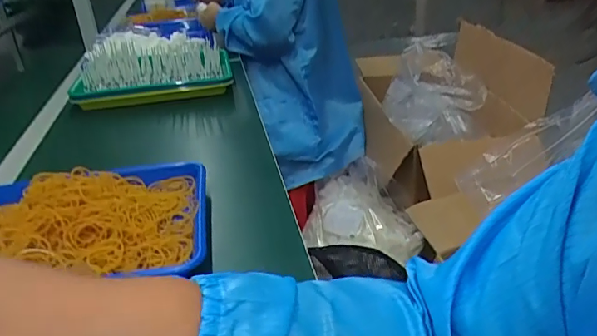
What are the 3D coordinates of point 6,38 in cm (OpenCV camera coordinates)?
(-131.1, -58.0, 218.4)

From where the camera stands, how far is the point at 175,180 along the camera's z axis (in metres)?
0.684

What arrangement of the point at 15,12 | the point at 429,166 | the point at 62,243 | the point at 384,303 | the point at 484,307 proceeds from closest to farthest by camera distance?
the point at 484,307 < the point at 384,303 < the point at 62,243 < the point at 429,166 < the point at 15,12

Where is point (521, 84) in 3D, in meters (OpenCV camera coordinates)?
(0.668, -0.250, 1.457)

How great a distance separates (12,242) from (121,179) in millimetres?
167

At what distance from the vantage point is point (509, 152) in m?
0.888

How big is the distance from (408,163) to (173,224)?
768mm

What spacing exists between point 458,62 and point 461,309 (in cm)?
106.8

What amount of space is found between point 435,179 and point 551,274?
3.181 ft

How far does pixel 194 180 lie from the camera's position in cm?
68.1

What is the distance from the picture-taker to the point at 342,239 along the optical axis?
131.0 cm

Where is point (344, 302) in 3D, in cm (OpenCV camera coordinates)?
(3.4, 9.8, 35.5)

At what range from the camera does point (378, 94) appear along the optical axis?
150.9 centimetres

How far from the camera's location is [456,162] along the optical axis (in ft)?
4.096

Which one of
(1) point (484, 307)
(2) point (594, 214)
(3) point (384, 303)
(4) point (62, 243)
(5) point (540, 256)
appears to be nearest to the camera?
(2) point (594, 214)

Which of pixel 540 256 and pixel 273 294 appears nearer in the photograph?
pixel 540 256

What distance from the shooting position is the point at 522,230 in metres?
0.298

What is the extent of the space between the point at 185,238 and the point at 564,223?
410 mm

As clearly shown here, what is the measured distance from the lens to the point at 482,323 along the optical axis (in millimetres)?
310

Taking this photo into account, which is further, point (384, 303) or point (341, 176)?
point (341, 176)

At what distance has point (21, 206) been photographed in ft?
1.873

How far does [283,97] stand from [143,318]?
107.1cm

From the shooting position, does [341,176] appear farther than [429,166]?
Yes
